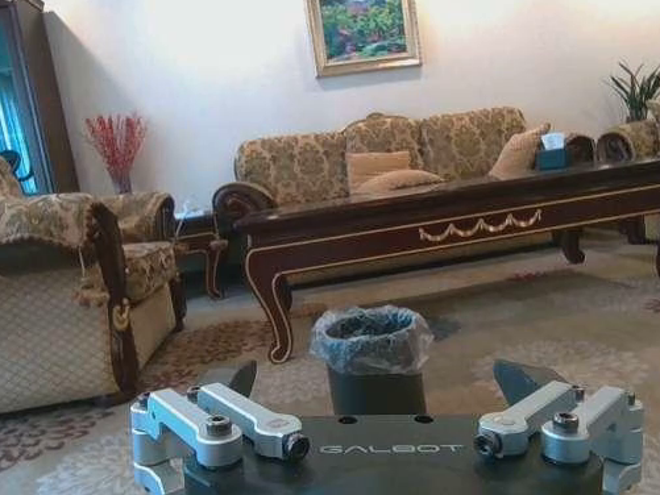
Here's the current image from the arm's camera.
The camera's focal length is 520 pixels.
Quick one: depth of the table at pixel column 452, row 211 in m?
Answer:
about 1.81 meters
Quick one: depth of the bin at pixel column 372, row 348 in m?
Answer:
about 1.08 meters
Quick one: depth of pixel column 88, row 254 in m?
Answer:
about 1.54 meters
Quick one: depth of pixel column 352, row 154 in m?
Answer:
about 3.58 meters
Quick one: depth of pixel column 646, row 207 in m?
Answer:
about 1.85 meters
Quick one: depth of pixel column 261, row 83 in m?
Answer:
about 3.80 meters
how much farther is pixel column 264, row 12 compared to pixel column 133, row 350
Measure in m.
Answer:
about 2.02 meters
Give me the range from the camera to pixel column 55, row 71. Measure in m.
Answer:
about 3.68 meters
